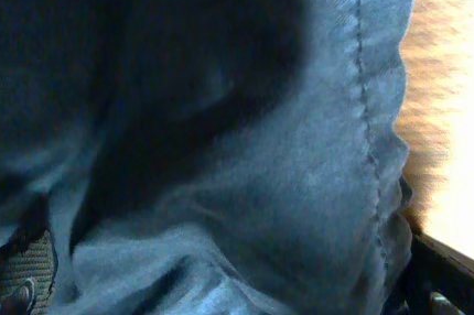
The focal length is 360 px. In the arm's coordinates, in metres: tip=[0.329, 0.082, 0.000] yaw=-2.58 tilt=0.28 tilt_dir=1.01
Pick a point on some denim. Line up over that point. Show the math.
Denim: at (146, 71)
Where the gripper would land: (233, 247)
Offset right in the picture ≈ -0.024 m
Offset up in the picture ≈ 0.044 m
Picture right, in the arm's axes = (cos(yaw), sin(yaw)) = (cos(-2.58), sin(-2.58)) = (-0.846, -0.533)
Picture up, in the arm's axes = (-sin(yaw), cos(yaw)) = (0.533, -0.846)
Move = offset right × picture right + offset up × picture up = -0.024 × (-0.846, -0.533) + 0.044 × (0.533, -0.846) = (0.044, -0.024) m
Goal = tip + move = (0.329, 0.082) + (0.044, -0.024) = (0.373, 0.058) m
Length of the move = √(0.044² + (-0.024)²) = 0.050 m
Lined up already (within 0.02 m)? 0.050 ≥ 0.02, so no
